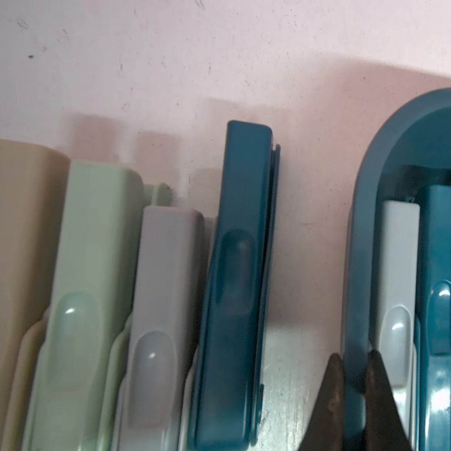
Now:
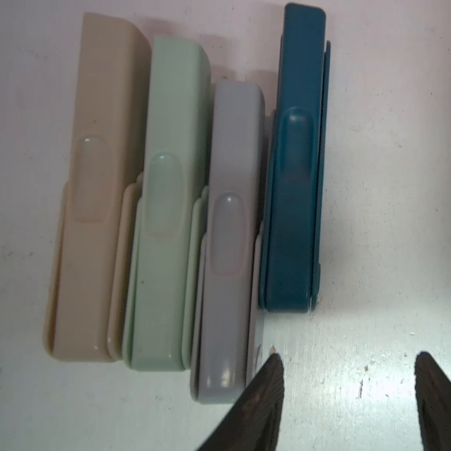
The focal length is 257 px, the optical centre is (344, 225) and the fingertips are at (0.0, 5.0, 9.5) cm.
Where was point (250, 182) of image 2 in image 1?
[181, 315]
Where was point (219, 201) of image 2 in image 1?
[142, 341]
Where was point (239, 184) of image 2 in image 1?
[166, 321]
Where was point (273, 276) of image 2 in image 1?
[204, 417]
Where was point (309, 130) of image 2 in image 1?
[251, 252]
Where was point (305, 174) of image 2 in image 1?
[245, 299]
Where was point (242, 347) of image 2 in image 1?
out of view
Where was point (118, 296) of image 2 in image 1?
out of view
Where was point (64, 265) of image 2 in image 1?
out of view
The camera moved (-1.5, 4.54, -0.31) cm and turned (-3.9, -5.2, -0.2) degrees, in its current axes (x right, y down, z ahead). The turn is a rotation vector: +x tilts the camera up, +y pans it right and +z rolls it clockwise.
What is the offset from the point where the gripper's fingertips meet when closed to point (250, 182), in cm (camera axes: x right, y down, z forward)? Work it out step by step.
In image 1: (181, 315)
Lens distortion: small
Corrected for the turn = (181, 315) rotated by (3.9, 5.2, 0.2) degrees = (215, 291)
Shift in y = 291 − 182 = 109 px
Pixels from centre = 291 − 225 = 66 px
Depth = (focal length × move down − pixels from centre × move ahead) / shift = (257 × 4.54 − 66 × (-0.31)) / 109 = (1166.78 − (-20.46)) / 109 = 1187.24 / 109 = 10.9 cm
Right of the camera = (x − centre x) × depth / focal length = (250 − 344) × 10.9 / 257 = -4.0 cm
Down from the camera = (y − centre y) × depth / focal length = (182 − 225) × 10.9 / 257 = -1.8 cm
Offset = (right, down, depth) − fingertips = (-4.0, -1.8, 10.9) − (0.0, 5.0, 9.5) = (-4.0, -6.8, 1.4) cm
Between the fingers? no
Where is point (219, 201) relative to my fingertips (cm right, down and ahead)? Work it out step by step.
In image 1: (142, 341)
Lens distortion: small
Corrected for the turn = (142, 341) rotated by (3.9, 5.2, 0.2) degrees = (182, 314)
Shift in y = 314 − 201 = 113 px
Pixels from centre = 314 − 225 = 89 px
Depth = (focal length × move down − pixels from centre × move ahead) / shift = (257 × 4.54 − 89 × (-0.31)) / 113 = (1166.78 − (-27.59)) / 113 = 1194.37 / 113 = 10.6 cm
Right of the camera = (x − centre x) × depth / focal length = (219 − 344) × 10.6 / 257 = -5.2 cm
Down from the camera = (y − centre y) × depth / focal length = (201 − 225) × 10.6 / 257 = -1.0 cm
Offset = (right, down, depth) − fingertips = (-5.2, -1.0, 10.6) − (0.0, 5.0, 9.5) = (-5.2, -6.0, 1.1) cm
Between the fingers? no
